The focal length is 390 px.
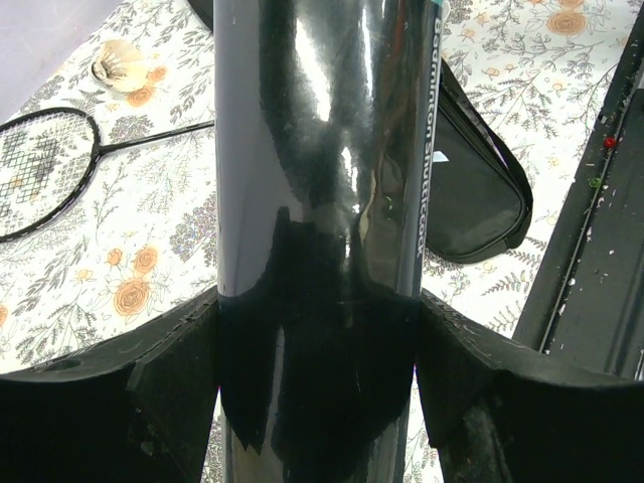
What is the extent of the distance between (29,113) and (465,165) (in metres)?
0.595

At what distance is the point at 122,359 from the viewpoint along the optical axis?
0.258 feet

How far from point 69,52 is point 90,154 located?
0.790 ft

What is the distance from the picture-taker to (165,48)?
558mm

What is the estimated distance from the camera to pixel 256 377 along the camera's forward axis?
108 mm

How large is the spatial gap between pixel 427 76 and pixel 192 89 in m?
0.483

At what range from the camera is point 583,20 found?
0.437 metres

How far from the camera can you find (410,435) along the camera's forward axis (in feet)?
0.990

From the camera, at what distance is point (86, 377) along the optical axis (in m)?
0.063

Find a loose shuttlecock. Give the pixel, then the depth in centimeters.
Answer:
[119, 65], 55.8 centimeters

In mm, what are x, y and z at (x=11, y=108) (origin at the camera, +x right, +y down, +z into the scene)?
(-457, -201, 568)

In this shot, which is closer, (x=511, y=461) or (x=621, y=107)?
(x=511, y=461)

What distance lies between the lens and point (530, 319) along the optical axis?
1.046 ft

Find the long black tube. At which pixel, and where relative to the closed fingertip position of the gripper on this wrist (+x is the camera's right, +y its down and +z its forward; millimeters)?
(317, 151), offset (0, -41, -56)

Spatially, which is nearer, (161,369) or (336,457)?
(161,369)

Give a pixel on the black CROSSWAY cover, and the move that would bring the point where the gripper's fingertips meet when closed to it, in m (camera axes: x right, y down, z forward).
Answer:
[473,181], offset (0.139, -0.077, 0.207)

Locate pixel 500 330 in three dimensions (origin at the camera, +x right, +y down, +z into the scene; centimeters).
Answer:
(14.5, 7.0, 31.9)

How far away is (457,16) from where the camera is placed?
0.476 metres

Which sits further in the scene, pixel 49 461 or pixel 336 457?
pixel 336 457

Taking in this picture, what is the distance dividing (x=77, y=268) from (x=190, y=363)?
0.396m
